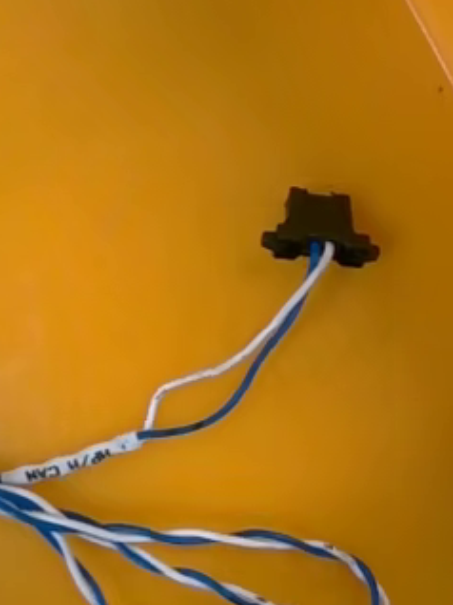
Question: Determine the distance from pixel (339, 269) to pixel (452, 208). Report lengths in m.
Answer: They're about 0.018 m apart.

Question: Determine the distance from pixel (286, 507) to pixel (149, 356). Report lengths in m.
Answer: They're about 0.030 m apart.

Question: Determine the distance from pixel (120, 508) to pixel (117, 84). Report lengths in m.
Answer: They're about 0.061 m apart.

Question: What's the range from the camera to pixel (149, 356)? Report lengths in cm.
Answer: I'd estimate 10.9 cm.

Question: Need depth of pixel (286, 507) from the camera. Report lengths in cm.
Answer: Close to 10.9 cm.

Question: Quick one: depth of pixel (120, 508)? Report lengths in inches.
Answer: That's 4.3 in.

